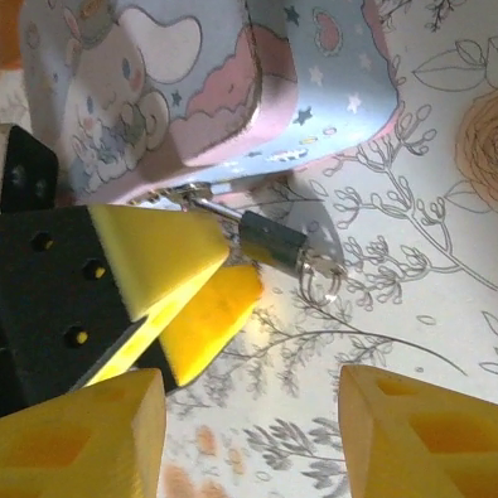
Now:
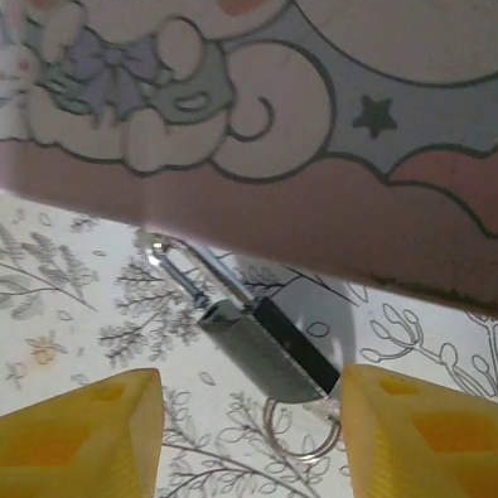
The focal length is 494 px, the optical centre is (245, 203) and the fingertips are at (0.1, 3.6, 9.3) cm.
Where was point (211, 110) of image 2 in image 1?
[141, 130]
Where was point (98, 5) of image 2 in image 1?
[103, 116]
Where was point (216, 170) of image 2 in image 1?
[149, 151]
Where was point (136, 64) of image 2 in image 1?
[119, 129]
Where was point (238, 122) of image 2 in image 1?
[148, 129]
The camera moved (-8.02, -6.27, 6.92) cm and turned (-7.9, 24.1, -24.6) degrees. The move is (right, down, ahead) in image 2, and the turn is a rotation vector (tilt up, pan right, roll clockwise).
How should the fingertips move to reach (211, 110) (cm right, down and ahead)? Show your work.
In image 1: (141, 130)
Lens distortion: small
Without the rotation = (141, 130) rotated by (7.9, -24.1, 24.6) degrees = (-45, -59)
Shift in x = -45 - 211 = -256 px
Pixels from centre = -45 - 245 = -290 px
Depth = (focal length · move right - pixels from centre · move ahead) / shift = (494 · (-8.02) - (-290) · 6.92) / (-256) = (-3961.88 - (-2006.8)) / (-256) = -1955.08 / (-256) = 7.6 cm
Right of the camera = (x - centre x) · depth / focal length = (211 - 245) · 7.6 / 494 = -0.5 cm
Down from the camera = (y - centre y) · depth / focal length = (110 - 203) · 7.6 / 494 = -1.4 cm
From the fingertips = (right, down, depth) - fingertips = (-0.5, -1.4, 7.6) - (0.1, 3.6, 9.3) = (-0.6, -5.0, -1.7) cm
Between the fingers? no
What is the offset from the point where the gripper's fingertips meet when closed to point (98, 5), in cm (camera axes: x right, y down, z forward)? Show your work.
In image 1: (103, 116)
Lens distortion: small
Without the rotation = (103, 116) rotated by (7.9, -24.1, 24.6) degrees = (-90, -105)
Shift in x = -90 - 98 = -188 px
Pixels from centre = -90 - 245 = -335 px
Depth = (focal length · move right - pixels from centre · move ahead) / shift = (494 · (-8.02) - (-335) · 6.92) / (-188) = (-3961.88 - (-2318.2)) / (-188) = -1643.68 / (-188) = 8.7 cm
Right of the camera = (x - centre x) · depth / focal length = (98 - 245) · 8.7 / 494 = -2.6 cm
Down from the camera = (y - centre y) · depth / focal length = (5 - 203) · 8.7 / 494 = -3.5 cm
From the fingertips = (right, down, depth) - fingertips = (-2.6, -3.5, 8.7) - (0.1, 3.6, 9.3) = (-2.7, -7.1, -0.6) cm
Between the fingers? no
